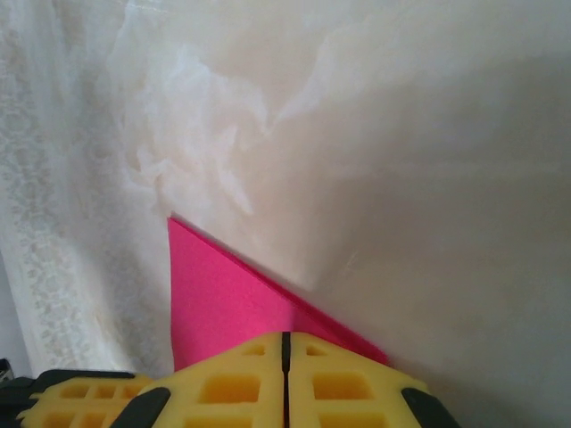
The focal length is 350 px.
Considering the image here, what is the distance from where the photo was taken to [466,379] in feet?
0.22

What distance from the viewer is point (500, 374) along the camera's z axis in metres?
0.06

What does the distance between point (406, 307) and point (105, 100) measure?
153 millimetres

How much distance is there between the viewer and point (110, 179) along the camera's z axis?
0.17 meters

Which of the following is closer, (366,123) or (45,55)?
(366,123)

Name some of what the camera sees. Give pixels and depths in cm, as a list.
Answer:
- paper (223, 299): 11.9 cm

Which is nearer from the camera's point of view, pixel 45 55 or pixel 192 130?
pixel 192 130

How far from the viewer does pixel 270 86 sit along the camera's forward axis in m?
0.09

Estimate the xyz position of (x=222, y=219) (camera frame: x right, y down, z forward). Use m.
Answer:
(-0.020, 0.001, 0.112)

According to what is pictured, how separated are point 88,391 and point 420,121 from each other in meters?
0.17

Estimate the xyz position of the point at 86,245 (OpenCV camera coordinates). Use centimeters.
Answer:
(-12.8, 1.8, 22.4)

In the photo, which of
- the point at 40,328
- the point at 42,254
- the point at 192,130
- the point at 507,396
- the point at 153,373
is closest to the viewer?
the point at 507,396

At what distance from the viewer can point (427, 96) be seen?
2.42 inches

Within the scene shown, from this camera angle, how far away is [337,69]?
7.3 centimetres

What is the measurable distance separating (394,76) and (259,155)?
0.136 ft

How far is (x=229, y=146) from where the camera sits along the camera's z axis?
4.02 inches

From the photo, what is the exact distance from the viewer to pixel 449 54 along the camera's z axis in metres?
0.06

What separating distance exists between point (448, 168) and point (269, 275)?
0.06 m
